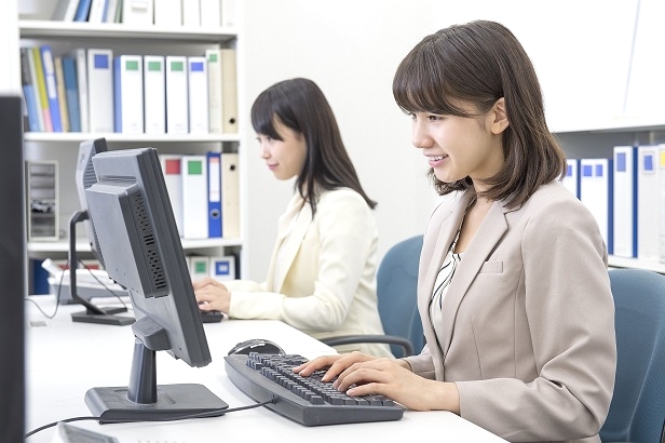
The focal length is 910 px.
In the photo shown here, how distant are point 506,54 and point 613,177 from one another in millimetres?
1191

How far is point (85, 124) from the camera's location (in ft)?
10.9

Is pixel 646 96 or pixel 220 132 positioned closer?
pixel 646 96

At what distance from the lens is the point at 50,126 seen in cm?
327

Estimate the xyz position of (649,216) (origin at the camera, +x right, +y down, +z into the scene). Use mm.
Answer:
(849, -13, 2430)

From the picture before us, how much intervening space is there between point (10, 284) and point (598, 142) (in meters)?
2.55

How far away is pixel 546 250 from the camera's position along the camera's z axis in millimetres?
1424

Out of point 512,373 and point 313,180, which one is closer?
point 512,373

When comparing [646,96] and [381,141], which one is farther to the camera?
[381,141]

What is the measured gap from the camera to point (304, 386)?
1.34 m

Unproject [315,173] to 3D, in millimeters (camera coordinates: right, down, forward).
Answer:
(-49, -140, 2635)

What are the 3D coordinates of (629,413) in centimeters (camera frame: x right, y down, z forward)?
(51, 33, 156)

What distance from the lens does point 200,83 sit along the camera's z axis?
336 cm

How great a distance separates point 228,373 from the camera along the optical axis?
1.58 metres

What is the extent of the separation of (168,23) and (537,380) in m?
2.36

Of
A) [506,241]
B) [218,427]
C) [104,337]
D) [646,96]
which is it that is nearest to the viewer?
[218,427]

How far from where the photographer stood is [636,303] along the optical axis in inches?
63.3

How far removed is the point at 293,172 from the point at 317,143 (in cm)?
12

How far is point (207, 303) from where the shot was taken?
2.31 meters

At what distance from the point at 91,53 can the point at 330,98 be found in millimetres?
1108

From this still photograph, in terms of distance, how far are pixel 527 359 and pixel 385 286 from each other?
1229mm

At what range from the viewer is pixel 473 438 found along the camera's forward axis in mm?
1228

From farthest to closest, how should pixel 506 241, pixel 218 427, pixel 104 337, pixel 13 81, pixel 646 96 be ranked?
pixel 13 81 → pixel 646 96 → pixel 104 337 → pixel 506 241 → pixel 218 427
